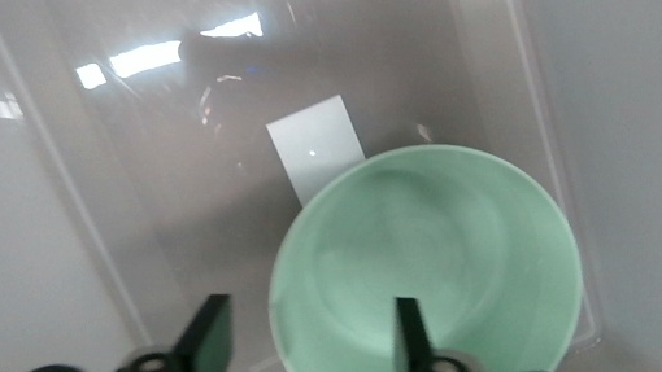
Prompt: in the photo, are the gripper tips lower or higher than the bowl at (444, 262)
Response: lower

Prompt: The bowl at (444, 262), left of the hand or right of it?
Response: right

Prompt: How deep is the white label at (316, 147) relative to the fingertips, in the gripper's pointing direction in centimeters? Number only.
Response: 6.6

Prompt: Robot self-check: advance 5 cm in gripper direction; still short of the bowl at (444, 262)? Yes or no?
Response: yes

